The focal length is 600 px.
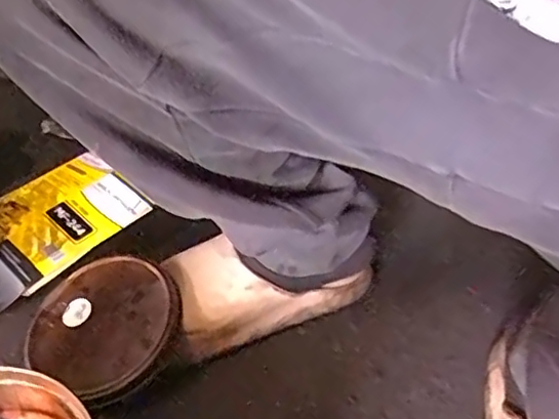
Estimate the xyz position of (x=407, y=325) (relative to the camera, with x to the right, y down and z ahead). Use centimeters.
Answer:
(11.9, 11.0, 59.2)

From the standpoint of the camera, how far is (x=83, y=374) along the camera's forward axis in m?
0.48

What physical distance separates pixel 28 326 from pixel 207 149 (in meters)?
0.28

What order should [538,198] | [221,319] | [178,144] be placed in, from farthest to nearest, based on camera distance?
[221,319], [178,144], [538,198]

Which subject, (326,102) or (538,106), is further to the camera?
(326,102)

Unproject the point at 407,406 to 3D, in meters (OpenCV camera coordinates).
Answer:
(0.108, 0.170, 0.534)

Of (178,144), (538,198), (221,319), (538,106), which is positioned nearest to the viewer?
(538,106)

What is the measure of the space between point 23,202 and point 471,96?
53.4 centimetres

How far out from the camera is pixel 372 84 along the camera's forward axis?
324 millimetres

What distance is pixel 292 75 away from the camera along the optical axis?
1.100 feet

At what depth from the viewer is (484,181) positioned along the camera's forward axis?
0.37 m

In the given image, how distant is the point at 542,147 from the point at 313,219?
0.674ft

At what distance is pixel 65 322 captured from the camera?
1.759 feet

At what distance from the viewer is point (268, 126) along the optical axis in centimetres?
38.0

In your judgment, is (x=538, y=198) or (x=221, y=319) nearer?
(x=538, y=198)

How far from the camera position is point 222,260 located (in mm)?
552

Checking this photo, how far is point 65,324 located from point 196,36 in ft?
1.10

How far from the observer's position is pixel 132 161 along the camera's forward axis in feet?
1.29

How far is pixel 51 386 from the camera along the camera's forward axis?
0.37 meters

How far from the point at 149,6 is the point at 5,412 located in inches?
11.34

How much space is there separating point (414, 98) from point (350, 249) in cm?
24.7

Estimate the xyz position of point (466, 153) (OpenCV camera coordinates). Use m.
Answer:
(0.098, -0.030, 0.347)

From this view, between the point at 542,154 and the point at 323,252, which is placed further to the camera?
the point at 323,252
